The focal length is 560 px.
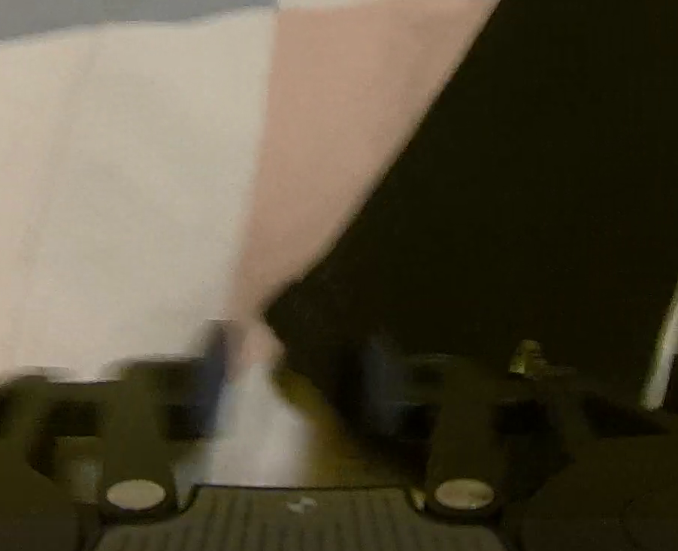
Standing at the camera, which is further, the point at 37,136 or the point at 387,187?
the point at 387,187

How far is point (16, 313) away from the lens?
0.132m

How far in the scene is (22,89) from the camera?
14.4 cm

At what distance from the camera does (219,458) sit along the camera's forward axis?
0.487 ft

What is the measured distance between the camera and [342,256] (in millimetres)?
183

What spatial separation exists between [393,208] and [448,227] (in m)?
0.023

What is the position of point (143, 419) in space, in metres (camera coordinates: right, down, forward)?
(-0.030, 0.023, 0.081)

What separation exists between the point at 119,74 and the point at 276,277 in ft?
0.268

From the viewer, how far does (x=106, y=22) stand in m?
0.162

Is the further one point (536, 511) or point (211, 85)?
point (211, 85)

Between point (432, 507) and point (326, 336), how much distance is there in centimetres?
10.8

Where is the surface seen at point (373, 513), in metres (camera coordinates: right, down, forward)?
(0.004, 0.030, 0.066)

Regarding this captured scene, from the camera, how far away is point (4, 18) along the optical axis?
145mm

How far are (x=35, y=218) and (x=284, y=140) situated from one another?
8.5 centimetres

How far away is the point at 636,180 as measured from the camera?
0.269 m

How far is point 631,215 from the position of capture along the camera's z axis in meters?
0.261

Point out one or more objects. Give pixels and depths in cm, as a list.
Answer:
- black garment (561,140): 24.6 cm

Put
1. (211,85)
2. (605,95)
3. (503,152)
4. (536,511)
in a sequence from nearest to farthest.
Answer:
(536,511)
(211,85)
(503,152)
(605,95)
